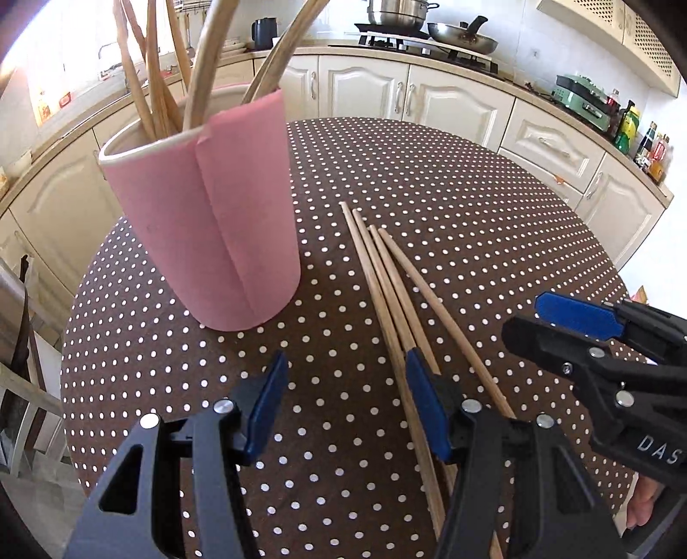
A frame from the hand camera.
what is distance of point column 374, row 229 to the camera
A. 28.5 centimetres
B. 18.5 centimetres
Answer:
B. 18.5 centimetres
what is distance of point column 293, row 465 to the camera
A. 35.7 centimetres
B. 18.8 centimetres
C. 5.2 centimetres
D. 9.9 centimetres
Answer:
D. 9.9 centimetres
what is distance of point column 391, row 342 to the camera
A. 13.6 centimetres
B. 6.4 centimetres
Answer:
A. 13.6 centimetres
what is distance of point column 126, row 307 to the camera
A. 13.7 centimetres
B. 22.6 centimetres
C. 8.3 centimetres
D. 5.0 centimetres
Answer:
A. 13.7 centimetres
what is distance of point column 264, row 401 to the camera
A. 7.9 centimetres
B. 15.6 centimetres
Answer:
A. 7.9 centimetres
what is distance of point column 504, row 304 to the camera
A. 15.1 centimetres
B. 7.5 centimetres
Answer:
A. 15.1 centimetres
